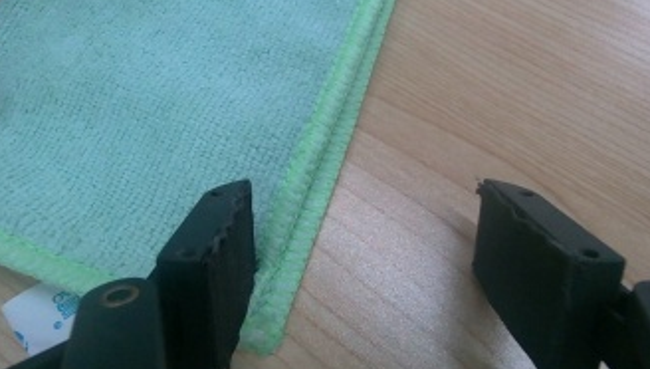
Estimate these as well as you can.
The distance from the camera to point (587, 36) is 137 millimetres.
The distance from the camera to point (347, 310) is 104 millimetres.
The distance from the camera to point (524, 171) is 118 millimetres.
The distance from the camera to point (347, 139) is 124 millimetres.
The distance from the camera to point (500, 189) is 86 millimetres.
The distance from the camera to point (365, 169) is 120 millimetres.
